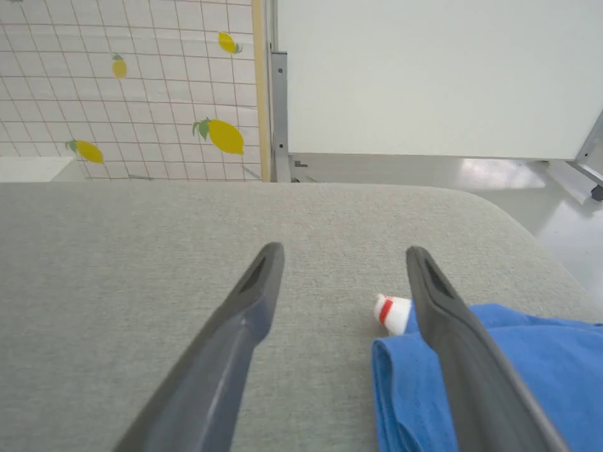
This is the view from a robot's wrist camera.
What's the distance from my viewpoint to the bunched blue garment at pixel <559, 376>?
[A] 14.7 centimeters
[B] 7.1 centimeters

A

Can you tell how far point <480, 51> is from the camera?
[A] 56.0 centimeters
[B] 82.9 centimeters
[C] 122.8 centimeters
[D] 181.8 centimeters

B

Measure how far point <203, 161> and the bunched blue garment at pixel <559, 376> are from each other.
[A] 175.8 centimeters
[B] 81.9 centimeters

B

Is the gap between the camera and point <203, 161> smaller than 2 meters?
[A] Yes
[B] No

A

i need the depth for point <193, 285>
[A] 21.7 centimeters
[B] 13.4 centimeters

A

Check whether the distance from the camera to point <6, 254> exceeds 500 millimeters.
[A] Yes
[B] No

B

